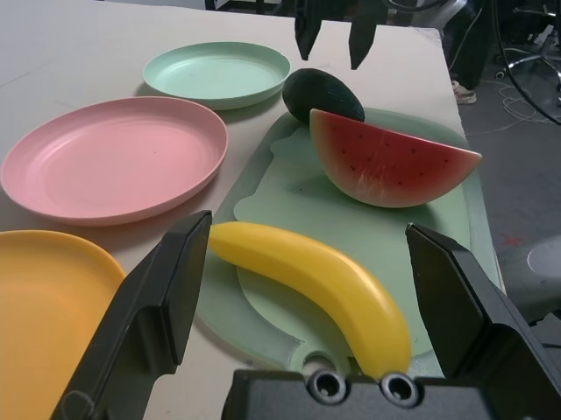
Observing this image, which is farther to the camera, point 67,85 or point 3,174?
point 67,85

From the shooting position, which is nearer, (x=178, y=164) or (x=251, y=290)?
(x=251, y=290)

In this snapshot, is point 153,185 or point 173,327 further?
point 153,185

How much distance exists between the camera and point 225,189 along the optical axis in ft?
1.023

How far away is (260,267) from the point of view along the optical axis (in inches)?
8.62

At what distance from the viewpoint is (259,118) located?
403mm

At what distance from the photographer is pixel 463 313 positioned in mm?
87

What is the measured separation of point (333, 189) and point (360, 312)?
14.5 cm

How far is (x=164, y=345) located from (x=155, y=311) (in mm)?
13

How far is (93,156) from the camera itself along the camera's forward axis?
0.332m

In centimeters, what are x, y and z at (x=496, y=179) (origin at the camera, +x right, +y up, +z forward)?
(112.5, 16.8, 178.5)

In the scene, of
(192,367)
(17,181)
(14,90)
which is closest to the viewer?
(192,367)

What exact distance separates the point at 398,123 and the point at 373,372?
308 millimetres

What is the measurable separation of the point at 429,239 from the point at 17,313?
0.247m

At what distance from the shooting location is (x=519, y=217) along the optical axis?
1.580m

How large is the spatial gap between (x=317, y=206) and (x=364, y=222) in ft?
0.134

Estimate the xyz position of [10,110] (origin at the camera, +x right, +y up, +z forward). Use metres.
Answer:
(-0.327, 0.123, 0.416)

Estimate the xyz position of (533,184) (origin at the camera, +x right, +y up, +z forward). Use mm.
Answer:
(1284, 141, 1738)

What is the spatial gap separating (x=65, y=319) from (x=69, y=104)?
1.058 feet

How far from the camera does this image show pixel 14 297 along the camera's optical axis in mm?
226

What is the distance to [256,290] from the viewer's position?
9.13 inches

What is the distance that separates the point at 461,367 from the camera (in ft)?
0.287

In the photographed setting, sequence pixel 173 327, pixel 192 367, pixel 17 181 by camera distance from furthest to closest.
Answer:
pixel 17 181 → pixel 192 367 → pixel 173 327
